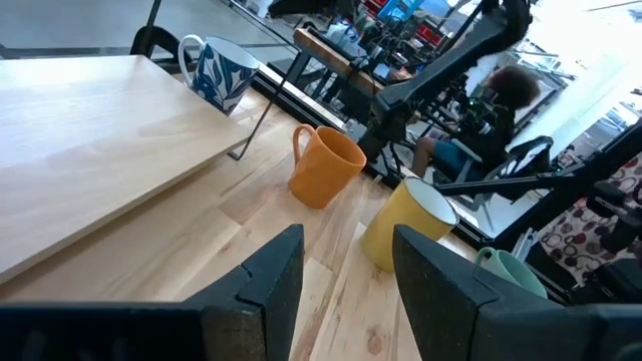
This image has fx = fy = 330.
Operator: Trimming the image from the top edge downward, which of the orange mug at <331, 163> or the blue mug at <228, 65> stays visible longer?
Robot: the orange mug
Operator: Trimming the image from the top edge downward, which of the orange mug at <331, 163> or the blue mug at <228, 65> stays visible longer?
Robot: the orange mug
